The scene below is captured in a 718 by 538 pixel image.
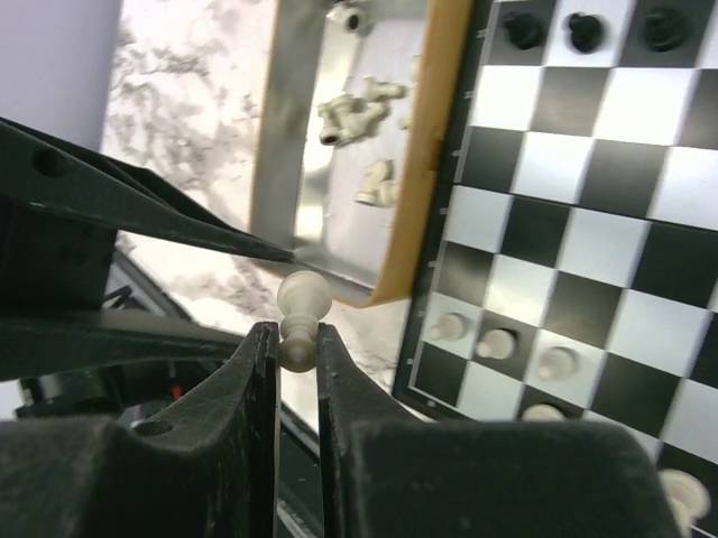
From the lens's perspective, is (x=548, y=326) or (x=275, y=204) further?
(x=275, y=204)

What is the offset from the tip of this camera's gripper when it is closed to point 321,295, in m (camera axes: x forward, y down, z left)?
(0.015, -0.011, -0.005)

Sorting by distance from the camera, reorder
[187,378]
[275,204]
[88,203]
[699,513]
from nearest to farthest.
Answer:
[88,203] → [699,513] → [275,204] → [187,378]

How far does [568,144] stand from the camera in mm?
243

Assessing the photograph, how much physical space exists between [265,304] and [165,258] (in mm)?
159

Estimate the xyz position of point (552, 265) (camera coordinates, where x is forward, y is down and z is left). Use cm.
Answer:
(25.2, -0.2, -9.6)

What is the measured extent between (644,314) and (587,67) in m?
0.117

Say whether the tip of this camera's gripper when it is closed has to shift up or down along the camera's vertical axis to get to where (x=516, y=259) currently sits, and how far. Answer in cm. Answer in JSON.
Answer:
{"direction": "up", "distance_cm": 2.5}

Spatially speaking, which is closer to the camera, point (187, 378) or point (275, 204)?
point (275, 204)

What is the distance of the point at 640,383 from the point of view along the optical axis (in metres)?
0.233

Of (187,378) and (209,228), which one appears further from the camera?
(187,378)

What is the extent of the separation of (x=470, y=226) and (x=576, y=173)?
0.059m

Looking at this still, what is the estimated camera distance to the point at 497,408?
275mm

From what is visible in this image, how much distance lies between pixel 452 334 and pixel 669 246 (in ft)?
0.367

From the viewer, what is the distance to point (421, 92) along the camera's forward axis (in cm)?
25.6

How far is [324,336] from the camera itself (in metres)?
0.126

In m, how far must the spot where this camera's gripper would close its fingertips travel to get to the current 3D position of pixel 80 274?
0.081

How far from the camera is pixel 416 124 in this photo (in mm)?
260

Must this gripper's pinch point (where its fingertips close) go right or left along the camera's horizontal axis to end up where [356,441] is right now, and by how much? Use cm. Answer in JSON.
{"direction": "right", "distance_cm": 1.8}

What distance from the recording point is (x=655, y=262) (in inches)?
8.89

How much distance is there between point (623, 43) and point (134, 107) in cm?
46.9

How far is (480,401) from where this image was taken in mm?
281

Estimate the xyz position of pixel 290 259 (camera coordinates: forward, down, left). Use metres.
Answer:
(0.170, -0.003, 0.025)

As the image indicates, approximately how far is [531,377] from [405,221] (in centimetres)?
10.6

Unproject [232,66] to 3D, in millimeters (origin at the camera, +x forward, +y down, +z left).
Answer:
(409, -174, 109)

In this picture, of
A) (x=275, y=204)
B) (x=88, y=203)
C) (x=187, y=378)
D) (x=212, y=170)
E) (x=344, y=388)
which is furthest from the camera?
(x=187, y=378)

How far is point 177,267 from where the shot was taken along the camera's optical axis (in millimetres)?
484
